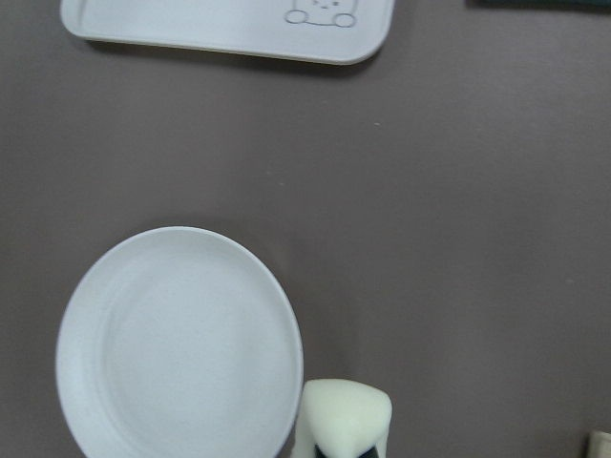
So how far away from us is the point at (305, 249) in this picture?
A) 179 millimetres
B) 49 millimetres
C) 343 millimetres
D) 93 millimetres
C)
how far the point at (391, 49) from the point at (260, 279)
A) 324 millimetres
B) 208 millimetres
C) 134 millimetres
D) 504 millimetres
B)
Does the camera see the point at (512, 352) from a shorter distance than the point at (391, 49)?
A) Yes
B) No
A)
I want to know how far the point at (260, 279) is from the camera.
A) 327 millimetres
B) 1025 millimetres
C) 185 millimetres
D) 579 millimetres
A)
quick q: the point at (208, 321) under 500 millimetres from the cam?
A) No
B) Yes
B)
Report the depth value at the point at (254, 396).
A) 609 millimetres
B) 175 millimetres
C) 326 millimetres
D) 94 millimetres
C)
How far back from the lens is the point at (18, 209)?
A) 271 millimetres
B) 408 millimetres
B)
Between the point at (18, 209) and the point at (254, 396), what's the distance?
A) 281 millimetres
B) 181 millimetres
A)
